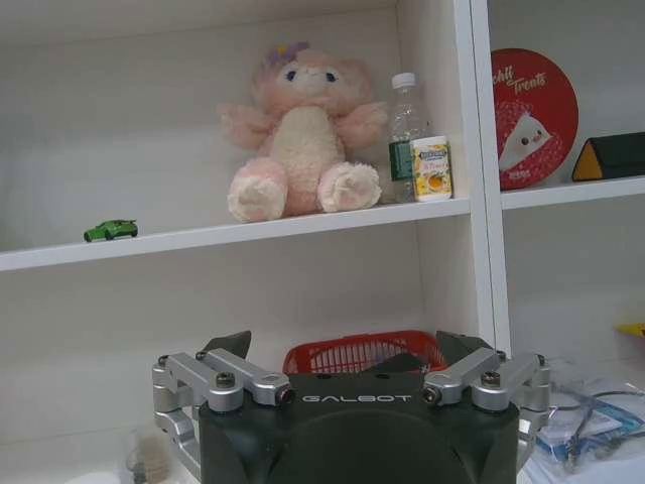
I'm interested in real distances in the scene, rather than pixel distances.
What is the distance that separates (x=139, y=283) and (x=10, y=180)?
0.894 ft

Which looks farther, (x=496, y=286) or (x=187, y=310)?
(x=187, y=310)

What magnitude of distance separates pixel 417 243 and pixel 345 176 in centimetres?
28.3

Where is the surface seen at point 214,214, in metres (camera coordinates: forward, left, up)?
(0.685, 0.190, 0.057)

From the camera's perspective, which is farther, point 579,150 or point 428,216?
point 579,150

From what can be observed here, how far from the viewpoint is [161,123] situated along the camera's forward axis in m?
0.664

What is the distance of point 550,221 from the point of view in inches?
28.21

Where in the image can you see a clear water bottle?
(405, 136)

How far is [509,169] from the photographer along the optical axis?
622 mm

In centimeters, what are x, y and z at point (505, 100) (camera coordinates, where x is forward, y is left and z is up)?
(61.3, -28.2, 22.9)

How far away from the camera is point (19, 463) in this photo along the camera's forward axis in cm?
65.0

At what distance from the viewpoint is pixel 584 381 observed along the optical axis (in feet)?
2.085

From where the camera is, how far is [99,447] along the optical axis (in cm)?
66.3

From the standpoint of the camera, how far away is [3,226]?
2.198ft

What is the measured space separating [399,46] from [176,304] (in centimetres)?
58.5

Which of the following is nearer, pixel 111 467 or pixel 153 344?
pixel 111 467

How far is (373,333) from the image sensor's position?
2.361 feet

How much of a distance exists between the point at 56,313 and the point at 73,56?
1.425ft
